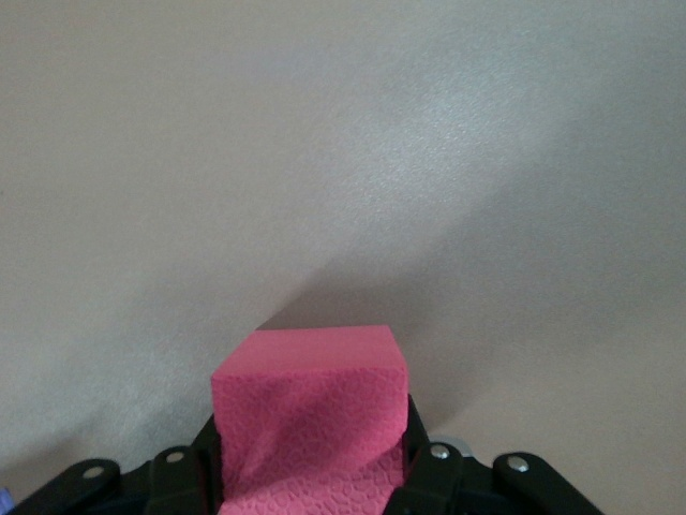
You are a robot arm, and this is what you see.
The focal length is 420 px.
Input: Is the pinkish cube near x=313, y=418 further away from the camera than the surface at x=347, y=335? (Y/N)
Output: N.
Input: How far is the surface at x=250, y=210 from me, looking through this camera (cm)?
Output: 18.0 cm.
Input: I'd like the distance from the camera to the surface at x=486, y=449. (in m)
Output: 0.183 m.
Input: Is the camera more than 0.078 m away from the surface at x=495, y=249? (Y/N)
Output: Y.
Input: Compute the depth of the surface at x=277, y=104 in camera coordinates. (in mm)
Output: 178 mm.
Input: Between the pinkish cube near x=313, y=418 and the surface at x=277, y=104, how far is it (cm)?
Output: 12.8 cm.
